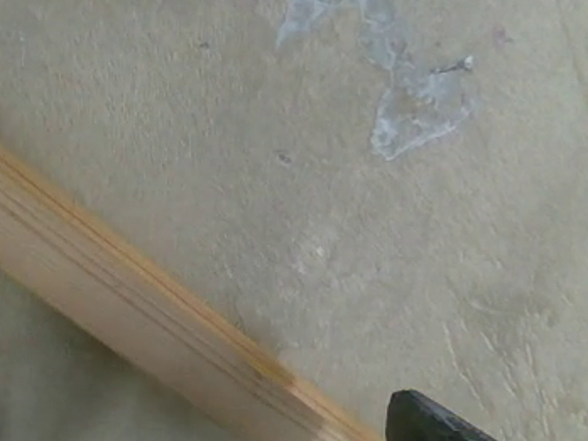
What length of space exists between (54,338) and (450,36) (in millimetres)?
125

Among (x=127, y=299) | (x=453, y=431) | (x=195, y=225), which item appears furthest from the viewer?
(x=195, y=225)

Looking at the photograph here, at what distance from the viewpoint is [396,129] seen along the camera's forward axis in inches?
7.51

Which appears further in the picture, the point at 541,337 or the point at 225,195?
the point at 541,337

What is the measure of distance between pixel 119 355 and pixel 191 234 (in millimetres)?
33

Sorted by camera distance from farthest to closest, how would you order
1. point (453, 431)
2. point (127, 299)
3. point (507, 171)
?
point (507, 171) > point (127, 299) > point (453, 431)

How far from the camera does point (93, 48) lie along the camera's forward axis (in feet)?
0.524

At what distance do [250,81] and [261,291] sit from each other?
0.050 meters

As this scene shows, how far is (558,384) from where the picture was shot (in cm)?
21.5

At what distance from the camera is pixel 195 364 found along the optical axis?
15.6 centimetres

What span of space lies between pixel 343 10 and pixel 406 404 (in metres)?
0.098

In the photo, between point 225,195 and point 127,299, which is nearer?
point 127,299

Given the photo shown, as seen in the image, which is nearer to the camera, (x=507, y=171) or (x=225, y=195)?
(x=225, y=195)

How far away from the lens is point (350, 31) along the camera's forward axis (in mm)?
185

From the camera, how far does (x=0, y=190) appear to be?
0.139 meters

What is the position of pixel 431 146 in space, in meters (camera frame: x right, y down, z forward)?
(0.035, -0.019, 0.195)

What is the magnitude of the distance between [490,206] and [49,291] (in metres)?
0.120

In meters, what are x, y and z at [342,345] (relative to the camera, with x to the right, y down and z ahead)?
(0.012, 0.032, 0.186)

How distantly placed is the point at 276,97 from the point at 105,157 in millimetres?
44

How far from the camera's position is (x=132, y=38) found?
6.42 inches

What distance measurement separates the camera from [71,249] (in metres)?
0.145

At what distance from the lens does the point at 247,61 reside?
17.4 centimetres

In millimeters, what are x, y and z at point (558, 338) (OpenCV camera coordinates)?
(76, 34, 214)
